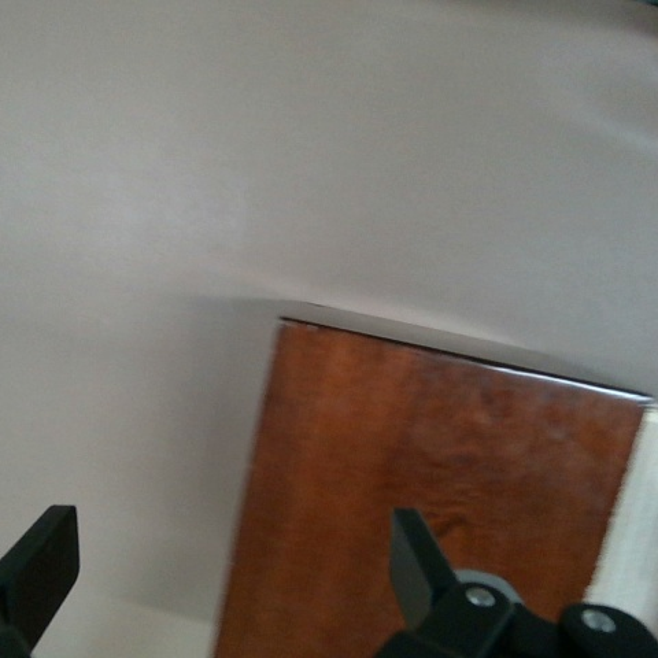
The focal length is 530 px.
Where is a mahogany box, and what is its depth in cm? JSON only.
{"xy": [442, 468], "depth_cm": 37.7}
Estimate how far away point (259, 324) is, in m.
0.597
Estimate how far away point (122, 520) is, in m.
0.646
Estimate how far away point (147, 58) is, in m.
0.582
